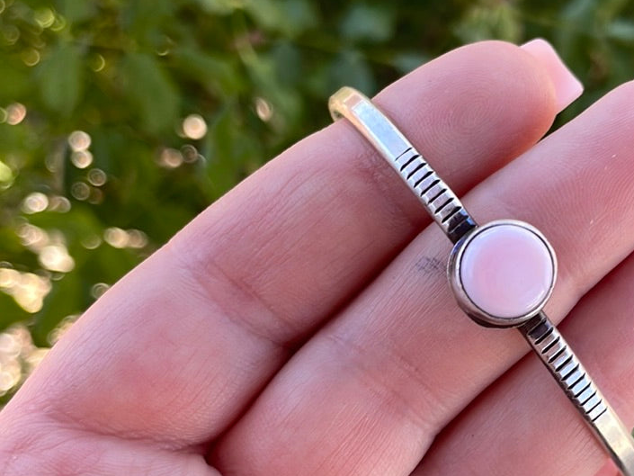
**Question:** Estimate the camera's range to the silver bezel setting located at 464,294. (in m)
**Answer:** Depth: 0.152 metres.

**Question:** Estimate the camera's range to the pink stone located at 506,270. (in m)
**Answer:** Depth: 0.150 metres.

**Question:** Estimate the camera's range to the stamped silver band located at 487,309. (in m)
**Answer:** Depth: 0.152 metres.

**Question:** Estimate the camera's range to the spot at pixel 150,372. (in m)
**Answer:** Depth: 0.158 metres.

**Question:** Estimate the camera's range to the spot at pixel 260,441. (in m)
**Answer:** Depth: 0.163 metres.

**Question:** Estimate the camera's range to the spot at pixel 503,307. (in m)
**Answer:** Depth: 0.151 metres.

